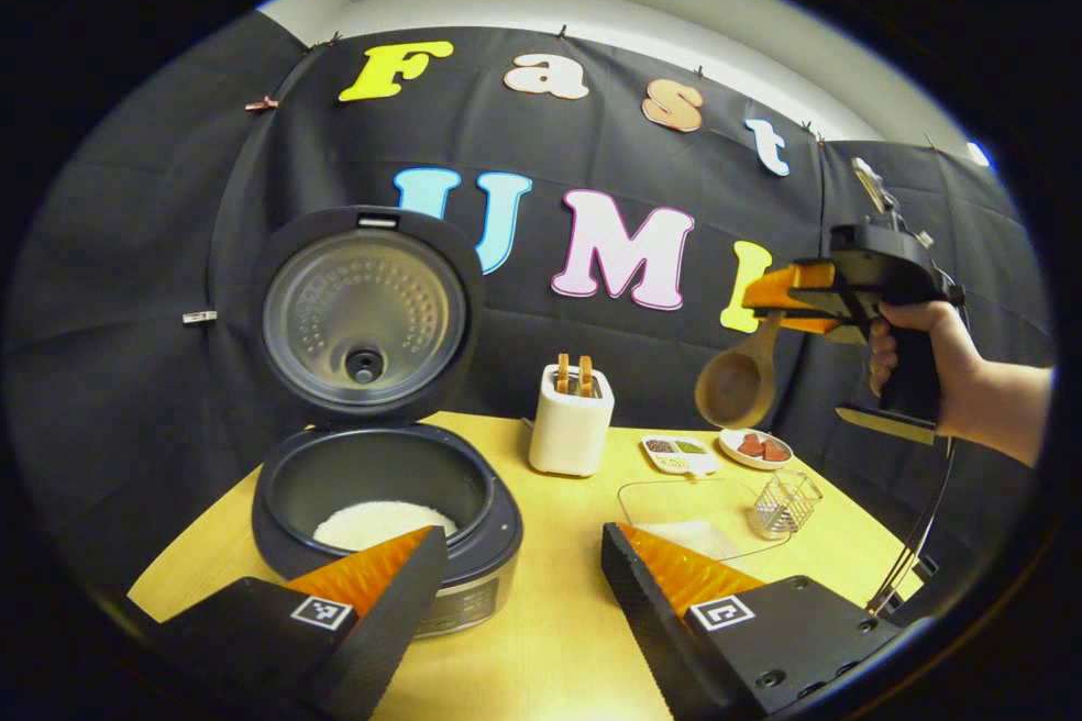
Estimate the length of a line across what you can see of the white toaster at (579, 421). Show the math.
True span ≈ 12.1 cm
Edge pixels: (535, 415), (608, 426)
Apparent span = sqrt((608 - 535)^2 + (426 - 415)^2) = 74 px
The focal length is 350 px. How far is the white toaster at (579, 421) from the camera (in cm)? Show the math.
Distance = focal length * true span / apparent span = 350 * 12.1 / 74 = 57.2 cm
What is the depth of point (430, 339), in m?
0.359
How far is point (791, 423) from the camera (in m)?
0.767
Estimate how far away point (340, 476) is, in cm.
33.5
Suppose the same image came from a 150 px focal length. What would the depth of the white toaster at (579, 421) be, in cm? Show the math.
Distance = focal length * true span / apparent span = 150 * 12.1 / 74 = 24.5 cm
